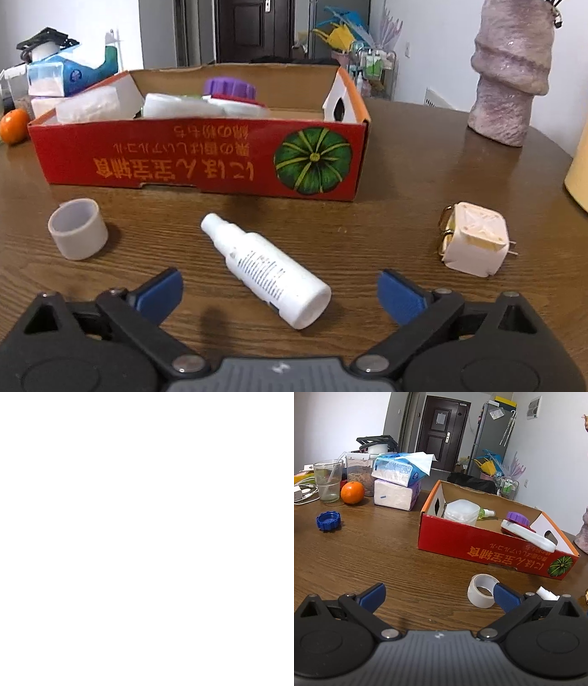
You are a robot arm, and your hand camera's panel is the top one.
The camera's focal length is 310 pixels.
How long would a straight line from the cream plug adapter near x=474, y=246 to the pink vase near x=508, y=79 be? (Unit: centimetres) Leave out the unit. Answer: 32.0
Distance, the white spray bottle near x=268, y=273 to the red cardboard box near x=197, y=168? (Unit: centimetres) Leave out the unit. Answer: 12.6
What's the grasp width for the white spray bottle near x=268, y=273? (Unit: centimetres) Leave out the unit. Answer: 2.8
